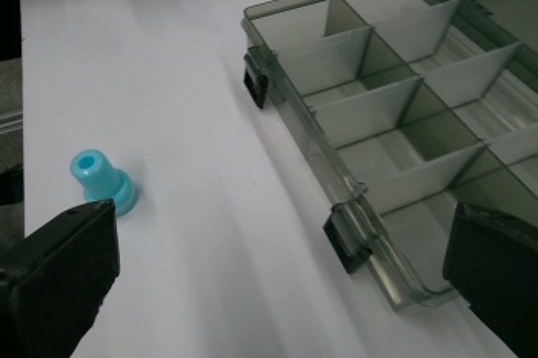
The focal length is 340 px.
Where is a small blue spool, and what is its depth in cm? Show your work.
Location: (105, 182)
Edges: (74, 159), (131, 208)
Apparent size = √((131 − 74)² + (208 − 159)²) = 75 px
Physical size ≈ 4.0 cm
Distance = focal length × physical size ÷ apparent size = 340 × 4.0 ÷ 75 = 18.1 cm
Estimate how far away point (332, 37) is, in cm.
19.5
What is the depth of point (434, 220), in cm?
17.5
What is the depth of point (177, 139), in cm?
21.7
